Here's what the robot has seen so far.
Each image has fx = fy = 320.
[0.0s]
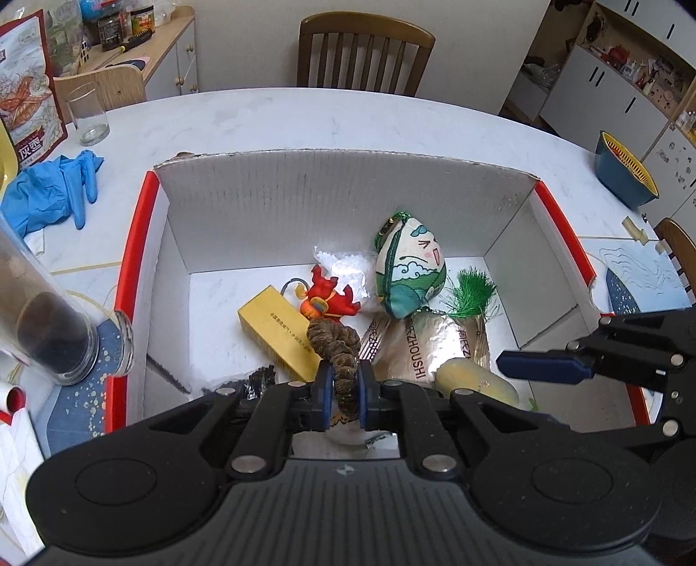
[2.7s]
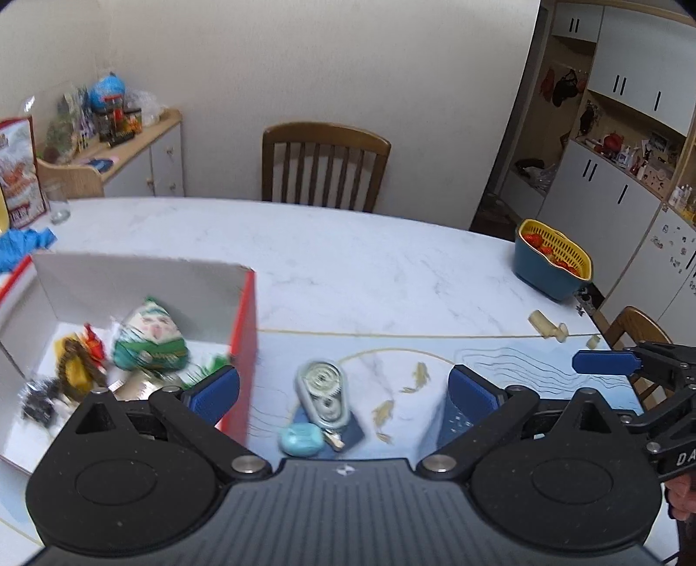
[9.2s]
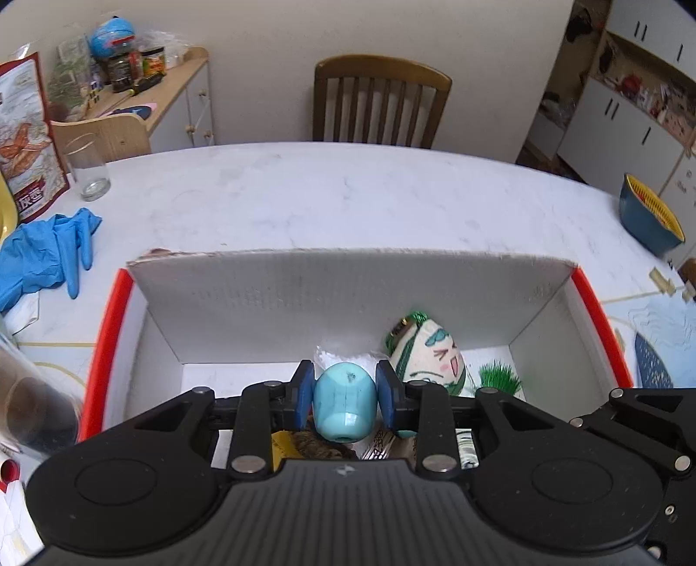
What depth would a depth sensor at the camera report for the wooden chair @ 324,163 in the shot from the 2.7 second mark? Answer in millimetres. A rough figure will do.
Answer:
1140 mm
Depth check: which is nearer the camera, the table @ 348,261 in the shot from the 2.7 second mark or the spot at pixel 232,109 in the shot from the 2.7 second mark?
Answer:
The table @ 348,261 in the shot from the 2.7 second mark
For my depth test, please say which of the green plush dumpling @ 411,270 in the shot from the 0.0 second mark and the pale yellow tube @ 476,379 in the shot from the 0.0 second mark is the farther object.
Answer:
The green plush dumpling
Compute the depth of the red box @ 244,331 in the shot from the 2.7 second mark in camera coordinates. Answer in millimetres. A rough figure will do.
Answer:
241 mm
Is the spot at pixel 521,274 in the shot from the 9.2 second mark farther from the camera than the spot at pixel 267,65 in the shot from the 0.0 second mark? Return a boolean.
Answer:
False
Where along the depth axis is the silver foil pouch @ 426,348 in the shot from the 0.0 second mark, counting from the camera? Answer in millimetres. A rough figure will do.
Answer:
202 mm
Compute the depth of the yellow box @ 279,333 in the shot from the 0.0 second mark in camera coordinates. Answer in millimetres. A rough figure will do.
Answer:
197 mm
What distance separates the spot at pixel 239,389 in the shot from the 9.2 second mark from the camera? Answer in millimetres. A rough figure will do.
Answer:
213 mm
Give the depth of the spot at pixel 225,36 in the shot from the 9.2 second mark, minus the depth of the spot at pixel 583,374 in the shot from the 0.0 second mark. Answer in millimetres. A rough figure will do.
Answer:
577 mm
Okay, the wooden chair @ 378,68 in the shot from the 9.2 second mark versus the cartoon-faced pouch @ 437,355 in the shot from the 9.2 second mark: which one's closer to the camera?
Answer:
The cartoon-faced pouch
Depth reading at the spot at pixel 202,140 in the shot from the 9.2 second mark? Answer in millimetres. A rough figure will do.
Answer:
785 mm
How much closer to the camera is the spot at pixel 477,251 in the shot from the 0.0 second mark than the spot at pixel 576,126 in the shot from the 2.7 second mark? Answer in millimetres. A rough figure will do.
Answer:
1512 mm
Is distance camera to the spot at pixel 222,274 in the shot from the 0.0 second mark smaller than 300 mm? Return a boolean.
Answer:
True
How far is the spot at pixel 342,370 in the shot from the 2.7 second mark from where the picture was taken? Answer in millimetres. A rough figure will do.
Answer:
324 mm
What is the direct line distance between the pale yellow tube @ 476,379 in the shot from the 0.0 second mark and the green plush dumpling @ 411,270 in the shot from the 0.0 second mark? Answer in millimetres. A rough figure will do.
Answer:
80 mm
